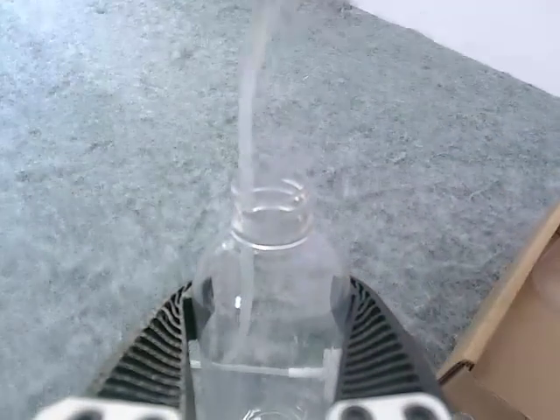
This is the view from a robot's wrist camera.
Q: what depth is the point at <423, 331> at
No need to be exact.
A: Around 21 centimeters.
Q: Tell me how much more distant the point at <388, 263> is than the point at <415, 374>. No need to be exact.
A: Around 15 centimeters.
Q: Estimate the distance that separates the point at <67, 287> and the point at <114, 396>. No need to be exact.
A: Around 17 centimeters.
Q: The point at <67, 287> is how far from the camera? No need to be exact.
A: Around 22 centimeters.
